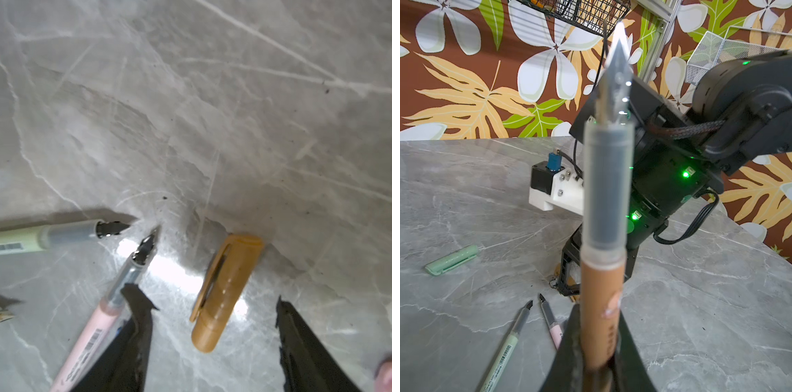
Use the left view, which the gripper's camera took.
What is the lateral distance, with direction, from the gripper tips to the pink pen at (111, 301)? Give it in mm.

left by 50 millimeters

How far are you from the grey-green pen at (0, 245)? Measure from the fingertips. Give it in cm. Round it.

11 centimeters

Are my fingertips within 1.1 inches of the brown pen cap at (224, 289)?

yes

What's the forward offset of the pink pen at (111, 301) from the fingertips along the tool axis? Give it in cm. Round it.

2 centimeters

